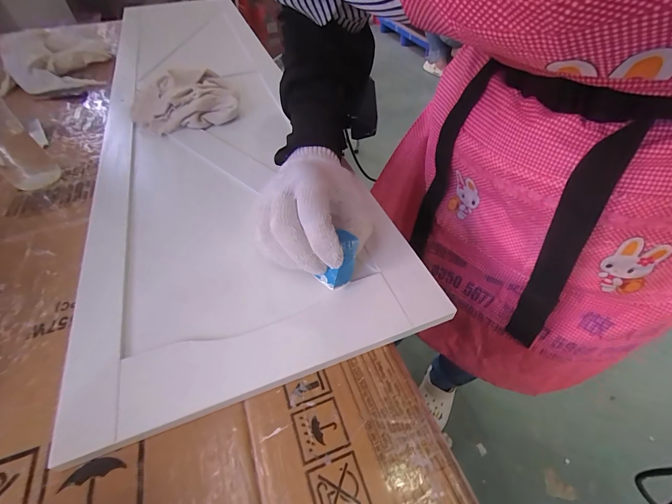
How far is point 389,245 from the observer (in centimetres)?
30.5

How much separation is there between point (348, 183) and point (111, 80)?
57.6 cm

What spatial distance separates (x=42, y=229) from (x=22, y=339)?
0.156 metres

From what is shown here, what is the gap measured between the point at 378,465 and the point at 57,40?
89.9 cm

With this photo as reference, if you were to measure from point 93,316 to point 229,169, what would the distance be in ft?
0.704

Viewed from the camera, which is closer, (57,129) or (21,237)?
(21,237)

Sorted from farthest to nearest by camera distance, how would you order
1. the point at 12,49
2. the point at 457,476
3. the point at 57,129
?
1. the point at 12,49
2. the point at 57,129
3. the point at 457,476

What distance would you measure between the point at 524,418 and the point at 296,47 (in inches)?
42.39

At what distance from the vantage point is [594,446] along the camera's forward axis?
2.880 feet

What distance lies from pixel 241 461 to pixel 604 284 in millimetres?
363

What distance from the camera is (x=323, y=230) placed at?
0.237 metres

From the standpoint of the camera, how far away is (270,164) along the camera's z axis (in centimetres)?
41.2

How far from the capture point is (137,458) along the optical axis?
0.676ft

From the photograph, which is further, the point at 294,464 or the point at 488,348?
the point at 488,348

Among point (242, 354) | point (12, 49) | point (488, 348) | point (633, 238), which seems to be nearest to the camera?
point (242, 354)

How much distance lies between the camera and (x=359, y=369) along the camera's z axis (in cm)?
24.2

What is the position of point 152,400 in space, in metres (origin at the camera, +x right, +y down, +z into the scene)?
(-0.129, 0.104, 0.220)

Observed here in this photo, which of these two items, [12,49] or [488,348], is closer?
[488,348]

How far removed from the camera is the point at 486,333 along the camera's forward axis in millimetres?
441

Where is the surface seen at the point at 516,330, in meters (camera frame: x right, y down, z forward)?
(0.200, 0.087, 0.358)

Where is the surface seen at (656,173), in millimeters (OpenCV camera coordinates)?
(242, -60, 245)

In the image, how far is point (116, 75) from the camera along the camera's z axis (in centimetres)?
58.5

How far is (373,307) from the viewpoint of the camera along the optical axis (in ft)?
0.870
